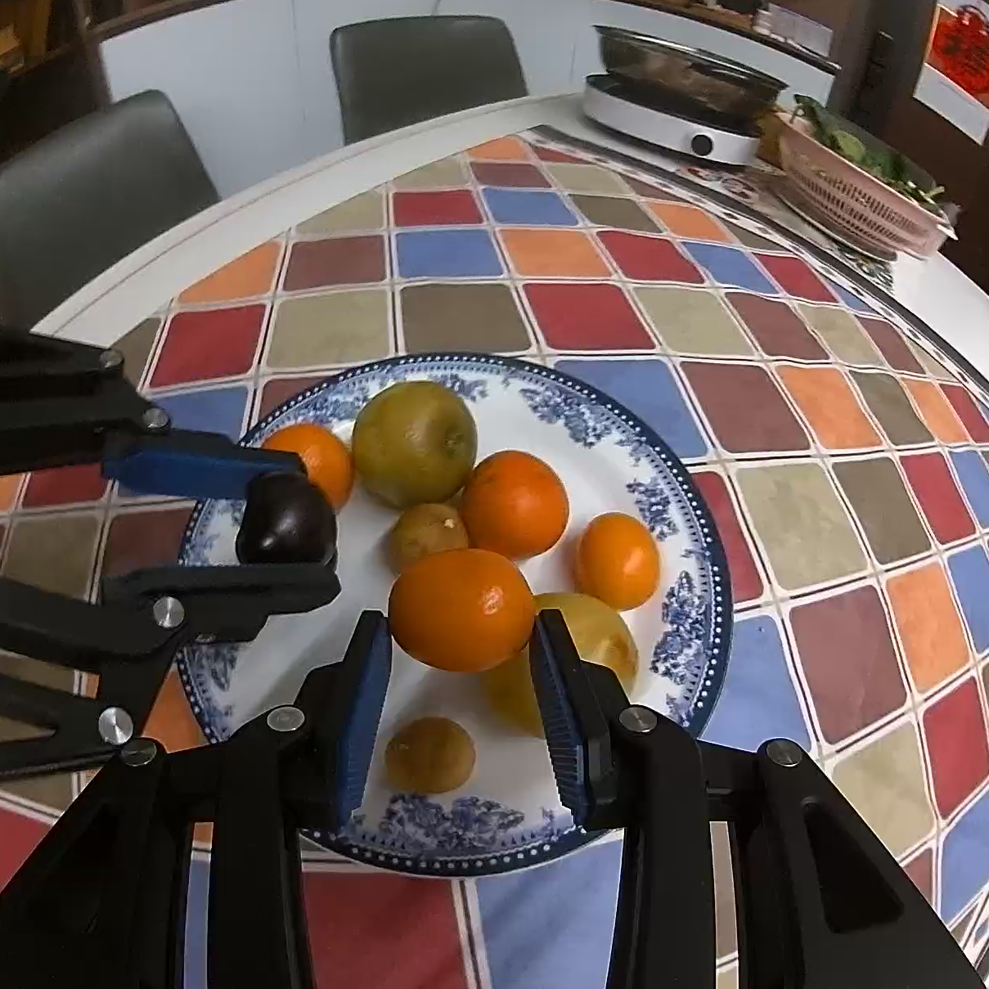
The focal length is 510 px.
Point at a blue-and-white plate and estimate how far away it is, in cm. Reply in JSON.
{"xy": [504, 820], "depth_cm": 13.6}
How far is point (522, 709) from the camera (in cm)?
14.1
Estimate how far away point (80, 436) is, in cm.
10.4
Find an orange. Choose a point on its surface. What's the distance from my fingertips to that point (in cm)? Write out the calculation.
Where the fingertips would meet: at (464, 628), depth ≈ 12.9 cm
Orange: at (459, 606), depth ≈ 11.0 cm
Forward = object depth - fingertip depth = 11.0 - 12.9 = -1.9 cm
Right of the fingertips ≈ -0.1 cm
Down from the fingertips ≈ -1.0 cm
Straight-line distance = sqrt(forward^2 + right^2 + down^2) = sqrt((-1.9)^2 + (-0.1)^2 + (-1.0)^2) = 2.1 cm
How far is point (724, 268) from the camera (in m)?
0.334
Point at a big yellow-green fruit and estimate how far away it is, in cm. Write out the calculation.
Position in the image: (413, 437)
Opposite edges: (352, 454), (476, 432)
Apparent span = sqrt((476 - 352)^2 + (454 - 432)^2) = 126 px
Actual span ≈ 4.7 cm
Depth = focal length * actual span / apparent span = 510 * 4.7 / 126 = 19.0 cm
